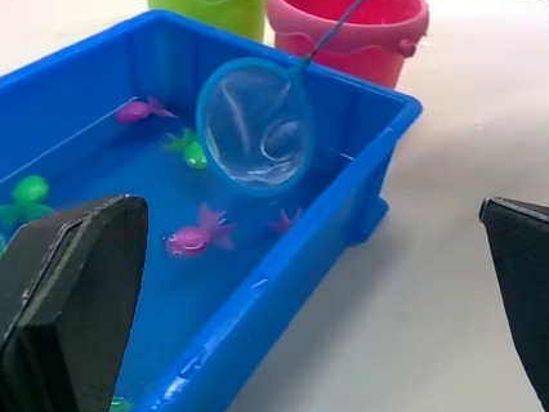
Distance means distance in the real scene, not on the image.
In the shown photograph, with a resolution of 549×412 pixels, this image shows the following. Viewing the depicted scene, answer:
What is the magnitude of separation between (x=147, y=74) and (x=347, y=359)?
218 millimetres

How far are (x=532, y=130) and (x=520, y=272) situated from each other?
1.205 ft

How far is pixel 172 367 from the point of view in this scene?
0.485ft

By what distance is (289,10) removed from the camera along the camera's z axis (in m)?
0.315

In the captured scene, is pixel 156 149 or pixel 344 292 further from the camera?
pixel 156 149

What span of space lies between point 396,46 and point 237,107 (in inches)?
4.08

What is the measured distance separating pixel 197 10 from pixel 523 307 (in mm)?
327

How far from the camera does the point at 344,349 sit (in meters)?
0.237

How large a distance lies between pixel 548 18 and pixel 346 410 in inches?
22.01

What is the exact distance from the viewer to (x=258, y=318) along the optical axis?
0.187 metres

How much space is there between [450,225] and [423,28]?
0.123 meters

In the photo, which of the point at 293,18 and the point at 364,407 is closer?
the point at 364,407

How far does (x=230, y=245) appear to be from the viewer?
26.7 centimetres

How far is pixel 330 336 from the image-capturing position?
24.2cm

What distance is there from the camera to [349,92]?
26.9 centimetres

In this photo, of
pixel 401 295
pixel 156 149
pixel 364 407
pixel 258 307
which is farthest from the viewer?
pixel 156 149

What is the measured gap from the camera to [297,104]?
28.2cm

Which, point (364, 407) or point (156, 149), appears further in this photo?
point (156, 149)

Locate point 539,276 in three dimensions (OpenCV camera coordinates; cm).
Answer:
(4.2, 1.1, 7.8)

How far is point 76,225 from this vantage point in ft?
0.236

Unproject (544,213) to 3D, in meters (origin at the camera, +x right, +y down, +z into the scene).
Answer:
(0.044, 0.001, 0.081)

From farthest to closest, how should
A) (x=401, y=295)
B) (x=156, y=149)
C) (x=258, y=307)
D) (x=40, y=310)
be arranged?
(x=156, y=149) → (x=401, y=295) → (x=258, y=307) → (x=40, y=310)

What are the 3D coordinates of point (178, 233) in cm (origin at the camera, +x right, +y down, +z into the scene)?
(-5.1, 1.5, 27.1)
